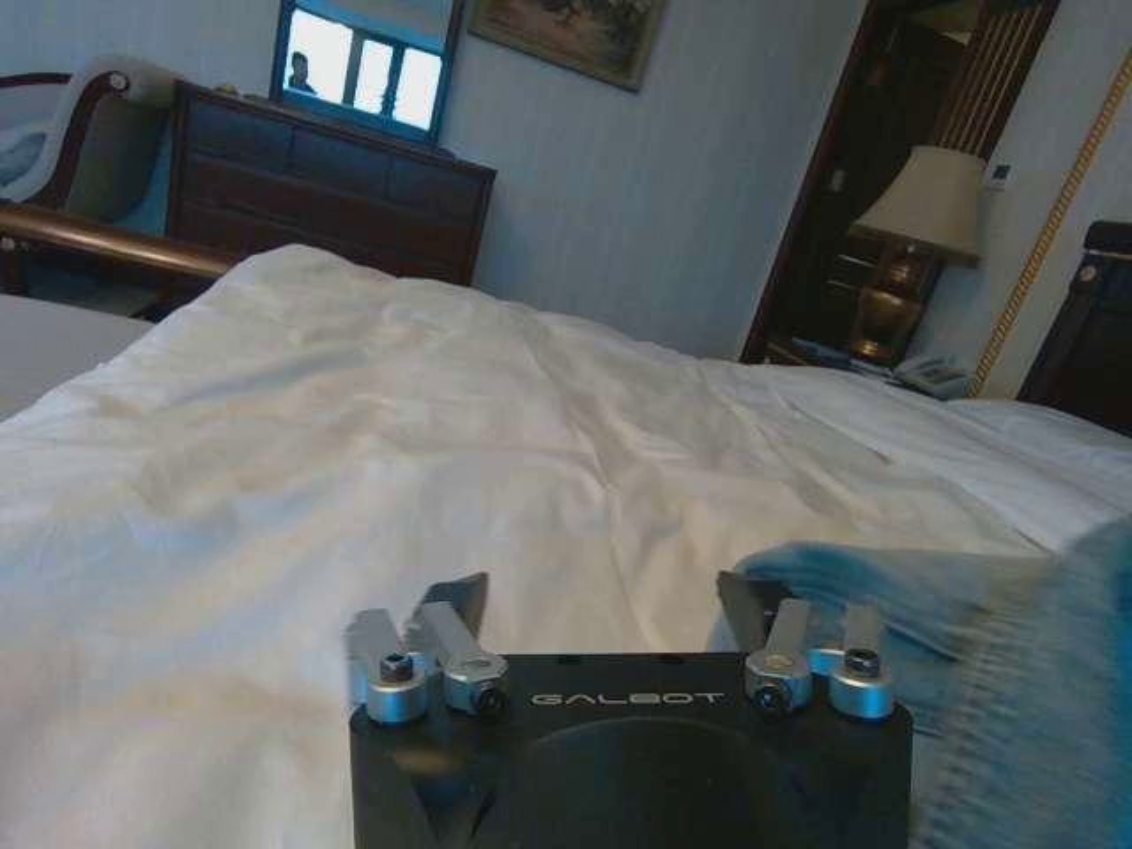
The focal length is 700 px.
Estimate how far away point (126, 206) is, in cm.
271.0
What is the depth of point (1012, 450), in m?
1.153
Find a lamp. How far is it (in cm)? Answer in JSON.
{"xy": [925, 216], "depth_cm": 222.1}
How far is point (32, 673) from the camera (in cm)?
28.0
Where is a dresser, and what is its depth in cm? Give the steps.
Location: (269, 177)
Opposite edges: (173, 160), (480, 231)
Span in pixels = √((480 − 173)² + (231 − 160)²) = 315 px
Physical span ≈ 113.7 cm
Depth = focal length × physical span / span in pixels = 700 × 113.7 / 315 = 252.7 cm
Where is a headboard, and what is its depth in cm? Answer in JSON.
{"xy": [1083, 367], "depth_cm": 192.6}
